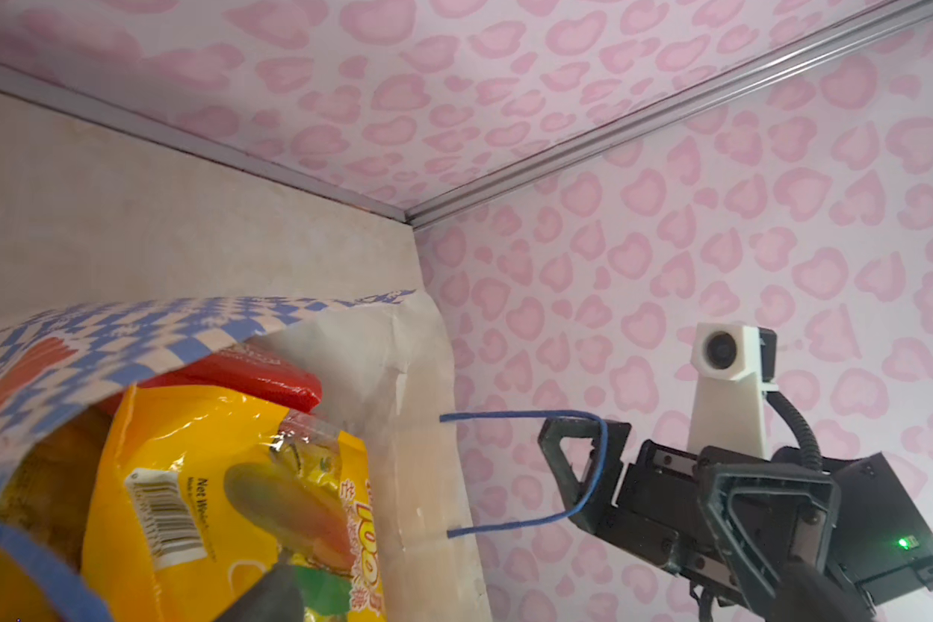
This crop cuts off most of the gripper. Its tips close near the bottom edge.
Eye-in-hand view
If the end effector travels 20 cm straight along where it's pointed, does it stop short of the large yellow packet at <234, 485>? no
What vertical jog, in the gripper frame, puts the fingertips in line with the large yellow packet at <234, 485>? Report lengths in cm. down 9.0
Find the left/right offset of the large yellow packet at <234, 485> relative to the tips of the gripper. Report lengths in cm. left 14.2
